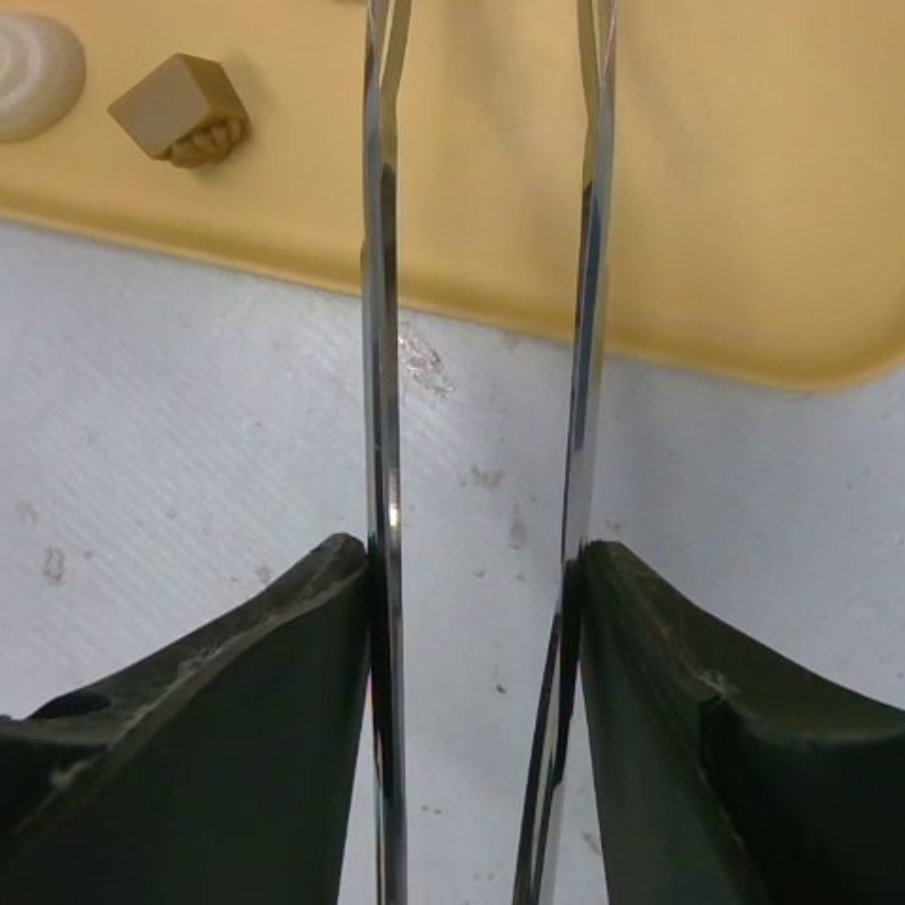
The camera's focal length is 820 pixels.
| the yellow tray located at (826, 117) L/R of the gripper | right |
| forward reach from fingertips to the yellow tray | 0.086 m |
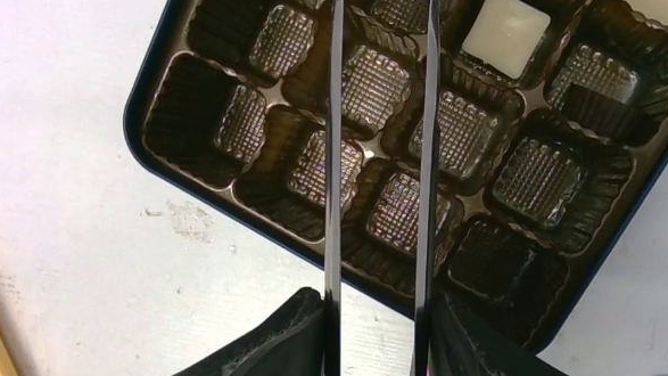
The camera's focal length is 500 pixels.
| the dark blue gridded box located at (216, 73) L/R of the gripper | left |
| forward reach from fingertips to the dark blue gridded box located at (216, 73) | 0.103 m |
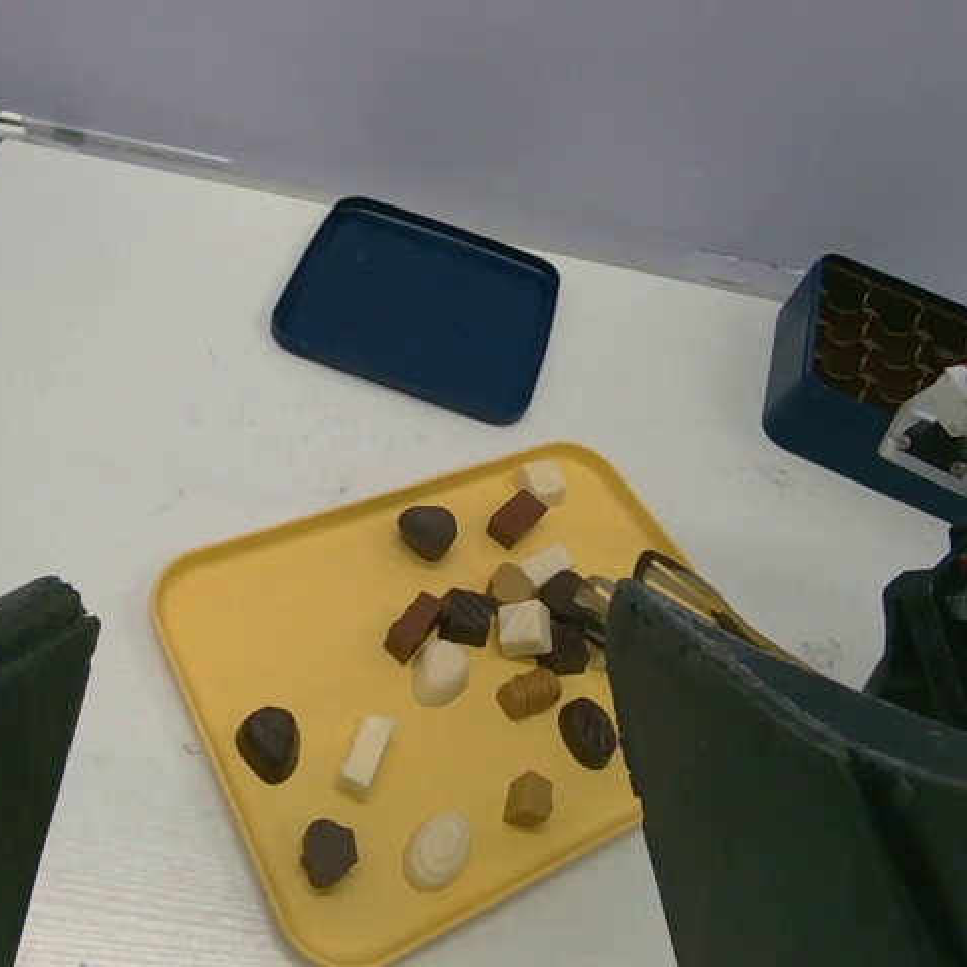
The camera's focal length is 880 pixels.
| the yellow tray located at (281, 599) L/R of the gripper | left |
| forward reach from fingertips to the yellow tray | 0.171 m |
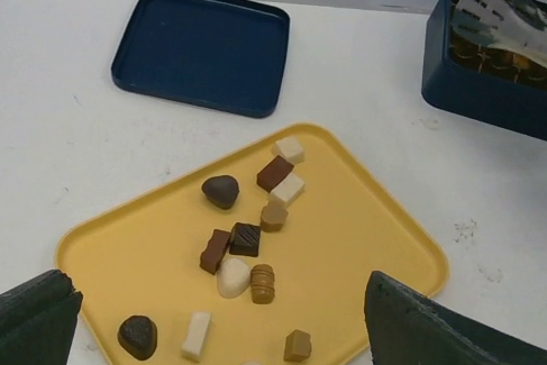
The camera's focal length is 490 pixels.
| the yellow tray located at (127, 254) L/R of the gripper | left |
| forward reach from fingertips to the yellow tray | 0.165 m |
